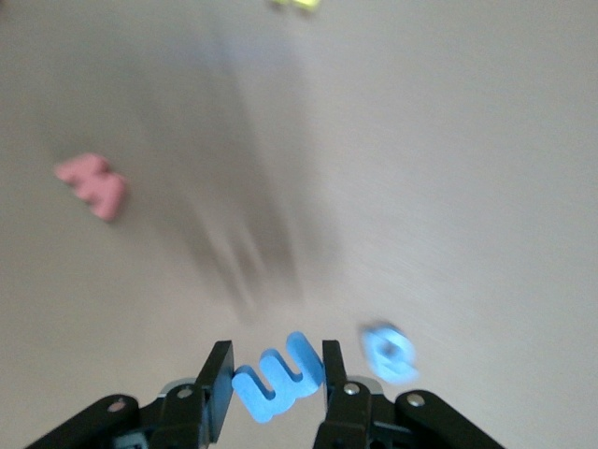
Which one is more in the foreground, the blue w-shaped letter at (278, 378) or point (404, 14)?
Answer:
the blue w-shaped letter at (278, 378)
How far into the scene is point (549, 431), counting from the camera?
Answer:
231 mm
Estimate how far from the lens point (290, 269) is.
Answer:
215 mm
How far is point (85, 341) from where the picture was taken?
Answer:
226 mm
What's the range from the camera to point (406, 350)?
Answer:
219 mm
